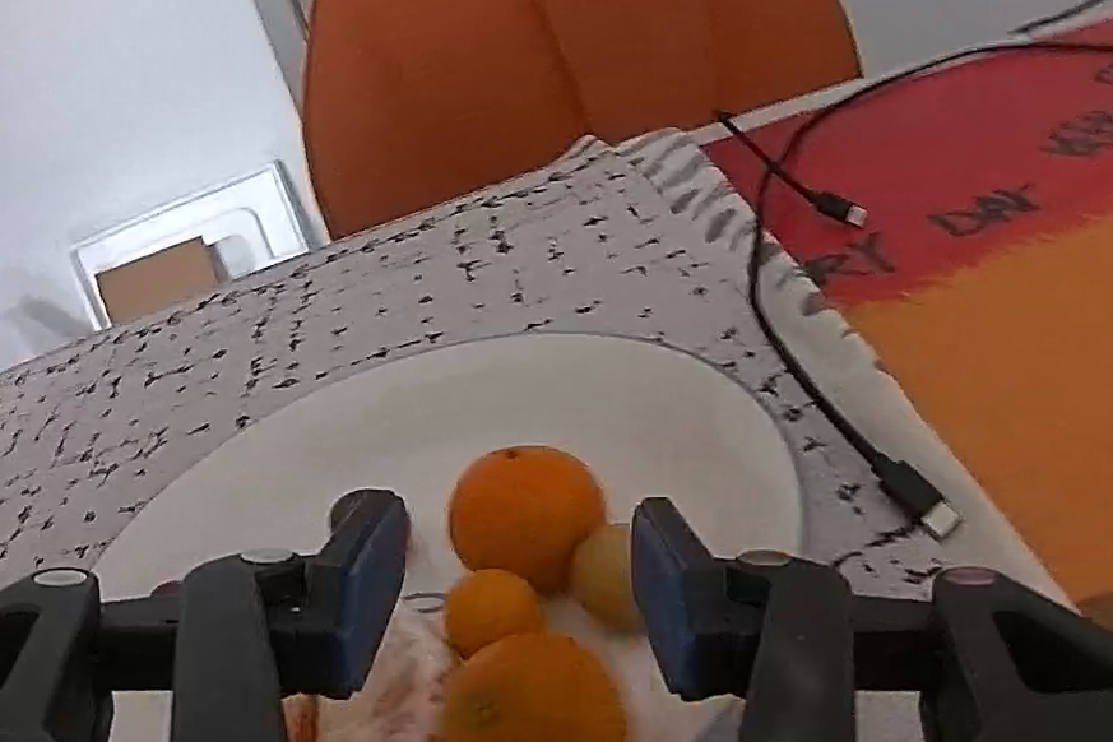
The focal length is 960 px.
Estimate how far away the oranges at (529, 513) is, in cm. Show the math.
Actual size ≈ 3.9 cm
Edges: (452, 491), (592, 532)
Size in pixels = √((592 − 452)² + (532 − 491)²) = 146 px
Distance from the camera = focal length × actual size / size in pixels = 960 × 3.9 / 146 = 25.6 cm
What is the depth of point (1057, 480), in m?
0.229
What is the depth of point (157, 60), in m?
1.651
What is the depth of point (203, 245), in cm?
174.9
